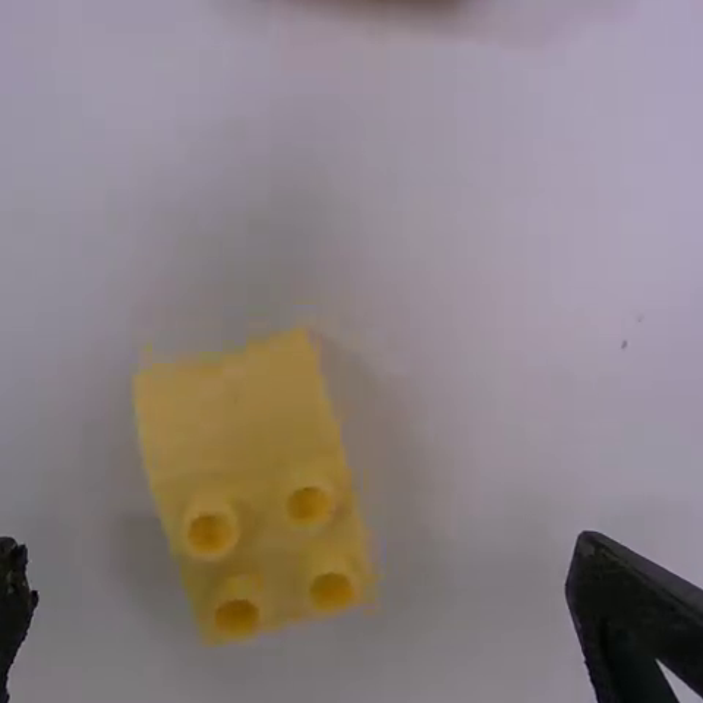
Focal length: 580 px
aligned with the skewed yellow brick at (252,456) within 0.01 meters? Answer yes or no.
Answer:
no
